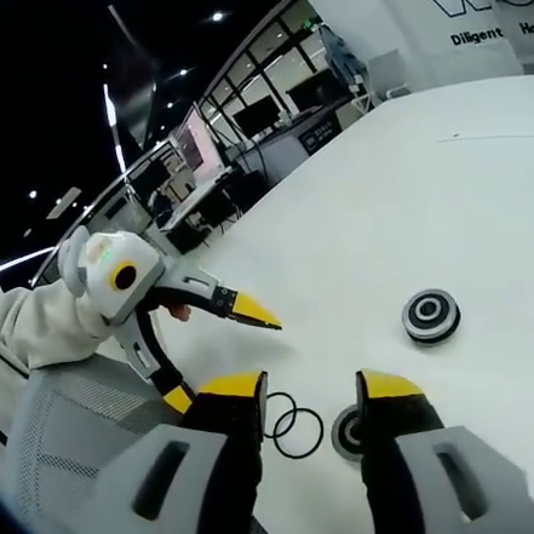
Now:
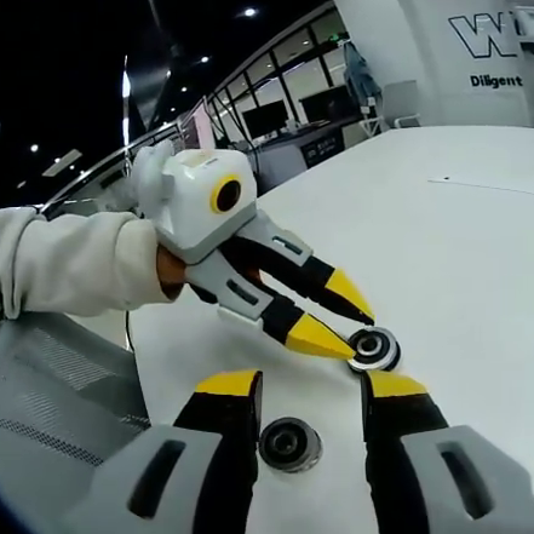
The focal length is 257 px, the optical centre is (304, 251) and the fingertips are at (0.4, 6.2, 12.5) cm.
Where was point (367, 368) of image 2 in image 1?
[426, 334]
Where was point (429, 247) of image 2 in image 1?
[457, 205]
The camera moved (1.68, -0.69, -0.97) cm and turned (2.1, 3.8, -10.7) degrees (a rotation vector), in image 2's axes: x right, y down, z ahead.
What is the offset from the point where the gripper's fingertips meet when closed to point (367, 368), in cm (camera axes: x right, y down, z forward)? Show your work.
Match in image 1: (426, 334)
Lens distortion: too large to triangulate
Depth by eye ≈ 16.9 cm
Right of the camera ≈ 4.6 cm
Down from the camera ≈ 8.5 cm
Offset = (right, down, depth) − fingertips = (4.6, 8.5, 16.9) − (0.4, 6.2, 12.5) = (4.2, 2.3, 4.4) cm
If I closed now, would that point be between the fingertips? no
